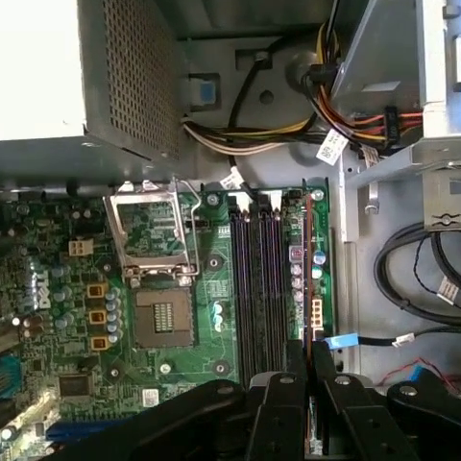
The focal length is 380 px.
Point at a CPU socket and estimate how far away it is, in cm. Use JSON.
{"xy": [160, 317], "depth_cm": 26.5}
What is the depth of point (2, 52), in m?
0.117
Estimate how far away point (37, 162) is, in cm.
16.6
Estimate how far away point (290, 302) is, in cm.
26.0
